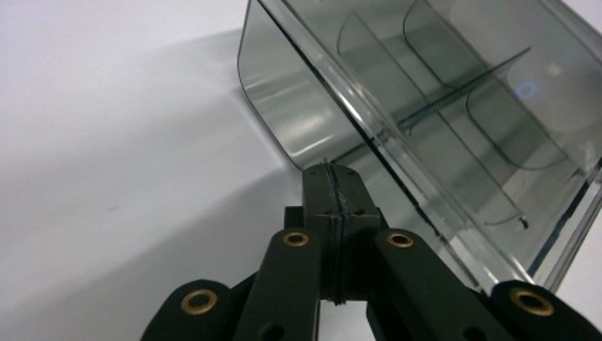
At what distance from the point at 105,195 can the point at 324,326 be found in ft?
0.289

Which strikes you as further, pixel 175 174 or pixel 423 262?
pixel 175 174

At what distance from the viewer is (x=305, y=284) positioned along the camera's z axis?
0.057 metres

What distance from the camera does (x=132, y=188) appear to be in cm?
10.8

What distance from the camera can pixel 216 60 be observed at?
143 millimetres

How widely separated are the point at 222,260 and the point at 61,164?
6.4cm

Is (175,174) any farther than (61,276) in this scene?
Yes

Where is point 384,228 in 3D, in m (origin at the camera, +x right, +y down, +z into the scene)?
(0.022, 0.015, 0.080)

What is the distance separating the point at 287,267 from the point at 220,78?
105 mm

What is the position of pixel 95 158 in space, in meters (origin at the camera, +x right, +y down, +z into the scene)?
(-0.073, -0.004, 0.108)

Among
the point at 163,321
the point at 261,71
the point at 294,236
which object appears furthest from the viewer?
the point at 261,71

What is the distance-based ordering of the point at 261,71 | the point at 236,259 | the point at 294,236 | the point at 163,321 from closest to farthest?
1. the point at 163,321
2. the point at 294,236
3. the point at 236,259
4. the point at 261,71

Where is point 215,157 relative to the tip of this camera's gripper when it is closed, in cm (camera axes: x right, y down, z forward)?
(-4.4, -1.3, 0.9)

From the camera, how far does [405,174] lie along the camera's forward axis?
0.092 metres

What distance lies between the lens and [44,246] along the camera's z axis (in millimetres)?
93

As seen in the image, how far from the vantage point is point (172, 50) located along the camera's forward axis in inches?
5.42

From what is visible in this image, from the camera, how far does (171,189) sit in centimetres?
11.2

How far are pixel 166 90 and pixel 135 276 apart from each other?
7.4cm

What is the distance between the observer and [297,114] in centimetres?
13.0

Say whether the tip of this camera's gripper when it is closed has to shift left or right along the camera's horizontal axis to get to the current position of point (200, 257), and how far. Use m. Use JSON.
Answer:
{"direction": "left", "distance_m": 0.044}

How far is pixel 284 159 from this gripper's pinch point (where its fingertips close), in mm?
27

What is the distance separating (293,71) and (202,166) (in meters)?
0.054

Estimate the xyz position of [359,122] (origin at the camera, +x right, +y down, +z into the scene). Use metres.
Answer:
(0.018, -0.015, 0.095)

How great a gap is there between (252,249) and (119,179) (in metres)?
0.053

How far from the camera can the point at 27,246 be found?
0.091 meters

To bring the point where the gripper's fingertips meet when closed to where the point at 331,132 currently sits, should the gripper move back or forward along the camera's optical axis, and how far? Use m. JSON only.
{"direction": "forward", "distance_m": 0.019}
